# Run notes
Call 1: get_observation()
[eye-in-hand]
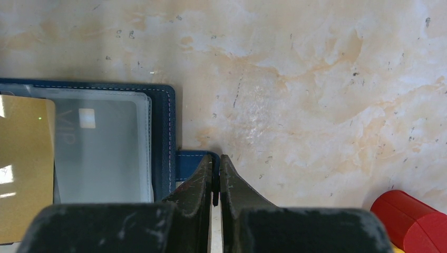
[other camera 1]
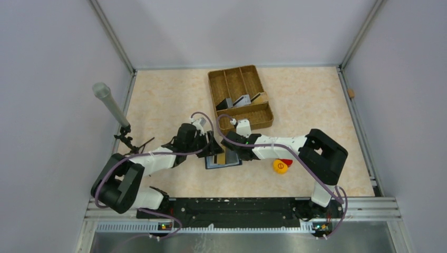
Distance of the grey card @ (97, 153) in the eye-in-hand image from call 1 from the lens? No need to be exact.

14 cm

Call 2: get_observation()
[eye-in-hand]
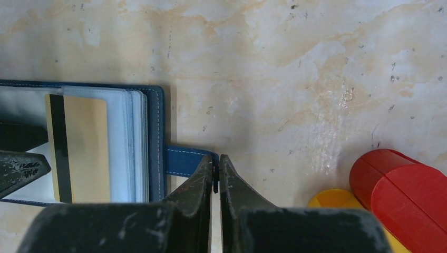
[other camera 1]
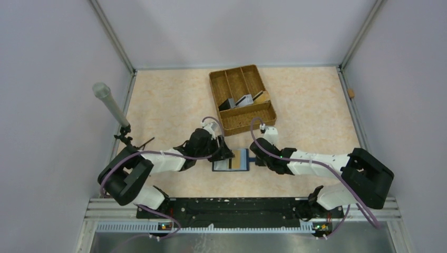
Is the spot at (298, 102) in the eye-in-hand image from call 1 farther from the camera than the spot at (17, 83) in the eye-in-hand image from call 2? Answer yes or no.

No

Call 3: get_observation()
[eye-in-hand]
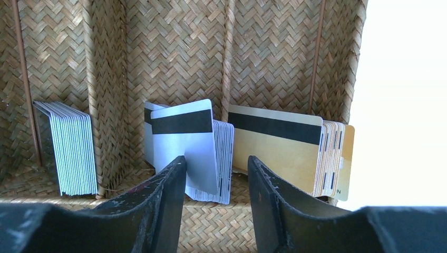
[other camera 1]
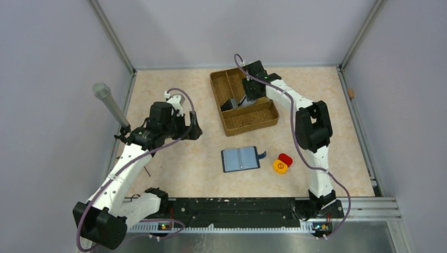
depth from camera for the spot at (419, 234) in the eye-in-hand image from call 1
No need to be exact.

16 cm

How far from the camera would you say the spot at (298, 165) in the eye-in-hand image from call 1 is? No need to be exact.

16 cm

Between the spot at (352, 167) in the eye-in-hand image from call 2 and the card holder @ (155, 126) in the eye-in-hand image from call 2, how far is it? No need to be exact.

13 cm

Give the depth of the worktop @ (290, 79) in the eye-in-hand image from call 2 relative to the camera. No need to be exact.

15 cm

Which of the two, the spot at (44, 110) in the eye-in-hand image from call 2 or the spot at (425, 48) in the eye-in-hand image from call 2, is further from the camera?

The spot at (44, 110) in the eye-in-hand image from call 2

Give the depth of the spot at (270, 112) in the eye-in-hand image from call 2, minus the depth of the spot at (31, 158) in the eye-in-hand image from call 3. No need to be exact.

-4 cm

